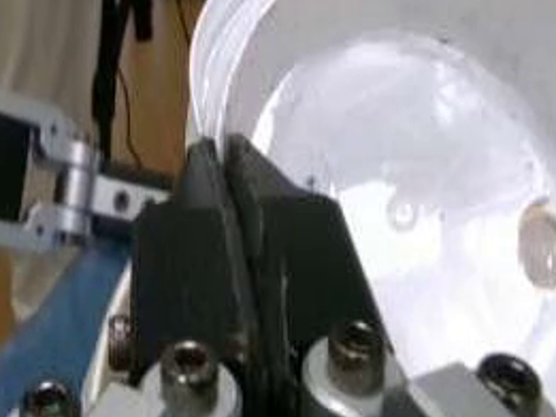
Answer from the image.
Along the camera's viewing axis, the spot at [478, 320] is 16.3 cm out.
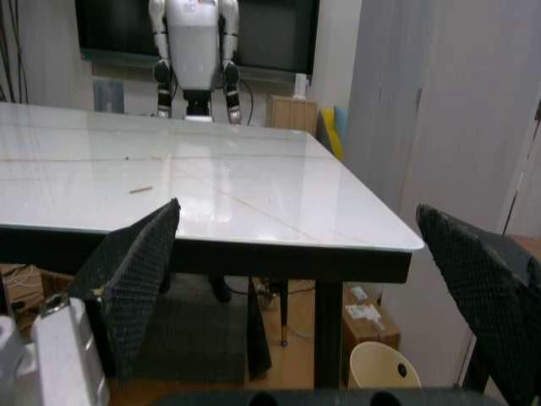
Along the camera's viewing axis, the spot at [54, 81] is 240.5 cm out.
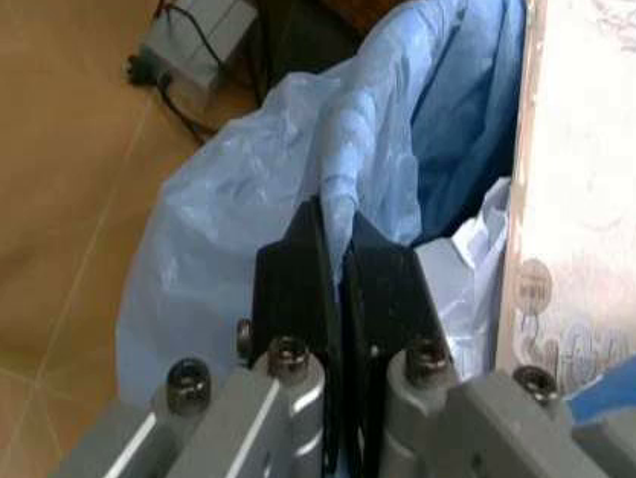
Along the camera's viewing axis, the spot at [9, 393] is 52.7 cm out.
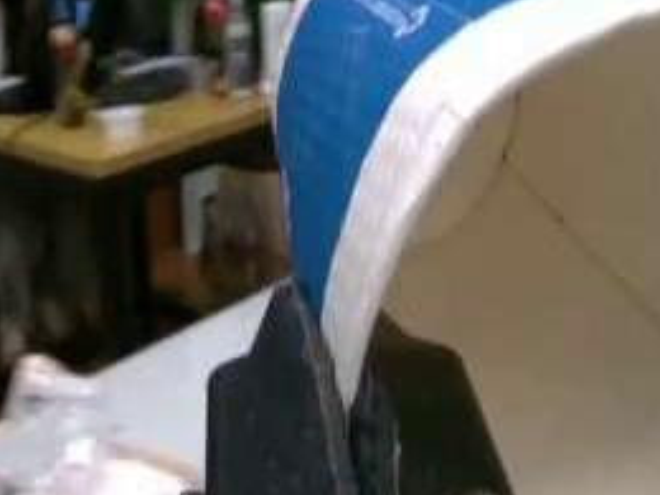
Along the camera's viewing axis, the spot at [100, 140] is 170.1 cm out.
